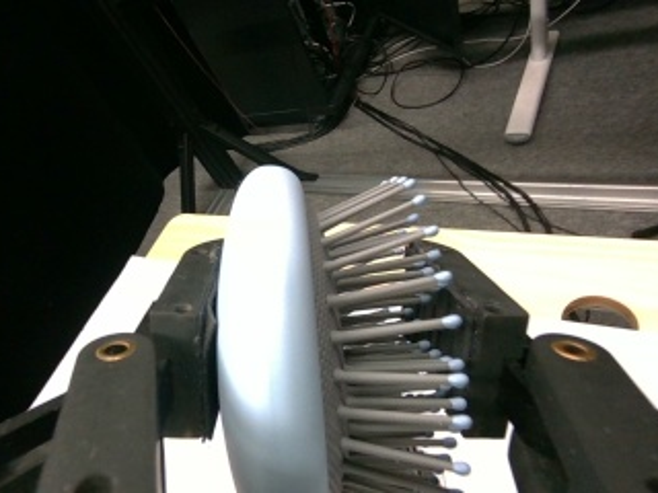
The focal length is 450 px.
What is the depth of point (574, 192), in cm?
112.7
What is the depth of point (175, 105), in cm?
145.7
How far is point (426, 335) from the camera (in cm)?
8.5
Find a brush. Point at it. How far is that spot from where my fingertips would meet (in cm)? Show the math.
Where the fingertips would meet: pixel (316, 271), depth ≈ 11.2 cm
Brush: pixel (344, 418), depth ≈ 7.8 cm
Ahead = object depth − fingertip depth = 7.8 − 11.2 = -3.4 cm
Right of the fingertips ≈ 0.2 cm
Down from the fingertips ≈ 2.4 cm
Total distance = √(ahead² + right² + down²) = √((-3.4)² + 0.2² + 2.4²) = 4.2 cm
